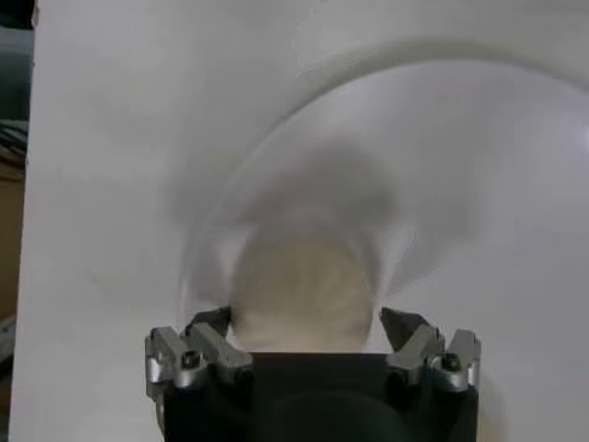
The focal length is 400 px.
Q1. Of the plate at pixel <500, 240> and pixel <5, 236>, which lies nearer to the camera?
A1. It's the plate at pixel <500, 240>.

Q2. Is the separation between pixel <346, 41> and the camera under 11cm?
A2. No.

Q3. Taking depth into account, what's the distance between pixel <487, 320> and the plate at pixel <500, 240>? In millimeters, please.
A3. 50mm or so.

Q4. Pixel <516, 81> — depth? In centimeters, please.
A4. It's about 22.6cm away.

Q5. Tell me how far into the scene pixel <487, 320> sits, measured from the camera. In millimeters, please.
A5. Pixel <487, 320> sits about 250mm away.

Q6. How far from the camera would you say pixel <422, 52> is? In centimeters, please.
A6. Maybe 24.9cm.

